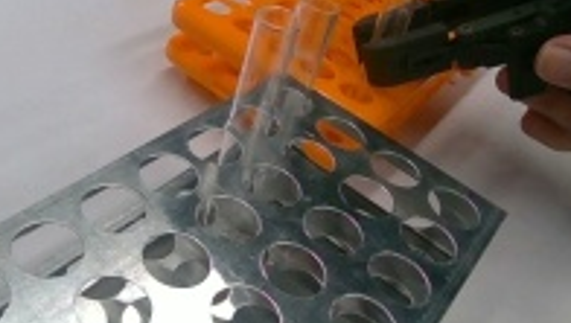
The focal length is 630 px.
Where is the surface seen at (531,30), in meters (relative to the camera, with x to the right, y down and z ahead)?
(0.107, -0.058, 0.286)

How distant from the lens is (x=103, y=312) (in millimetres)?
149

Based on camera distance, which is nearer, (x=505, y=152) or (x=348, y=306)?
(x=348, y=306)

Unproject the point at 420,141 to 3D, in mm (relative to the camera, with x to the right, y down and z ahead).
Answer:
(81, -13, 394)

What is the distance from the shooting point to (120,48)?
1.194 ft

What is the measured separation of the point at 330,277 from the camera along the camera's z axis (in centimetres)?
18.2

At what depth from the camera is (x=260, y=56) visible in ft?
0.690

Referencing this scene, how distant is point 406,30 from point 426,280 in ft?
0.502

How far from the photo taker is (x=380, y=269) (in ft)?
0.634

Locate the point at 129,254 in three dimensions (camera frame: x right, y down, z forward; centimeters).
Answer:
(-4.1, 2.4, 16.4)

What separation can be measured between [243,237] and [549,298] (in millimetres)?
203

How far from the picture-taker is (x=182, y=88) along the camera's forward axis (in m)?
0.351

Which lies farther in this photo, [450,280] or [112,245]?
[450,280]

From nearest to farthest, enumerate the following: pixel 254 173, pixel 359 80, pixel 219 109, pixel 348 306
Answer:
pixel 348 306
pixel 254 173
pixel 219 109
pixel 359 80

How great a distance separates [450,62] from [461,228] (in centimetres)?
11.1

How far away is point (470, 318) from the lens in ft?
0.969

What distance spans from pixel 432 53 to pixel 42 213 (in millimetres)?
202

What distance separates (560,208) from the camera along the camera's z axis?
38.6 centimetres

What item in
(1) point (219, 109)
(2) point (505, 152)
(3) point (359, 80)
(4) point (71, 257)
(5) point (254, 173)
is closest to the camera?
(4) point (71, 257)

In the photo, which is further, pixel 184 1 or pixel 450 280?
pixel 184 1

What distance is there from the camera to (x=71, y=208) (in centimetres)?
16.9

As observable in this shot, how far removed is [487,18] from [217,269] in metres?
0.198

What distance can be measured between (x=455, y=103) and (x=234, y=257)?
305mm
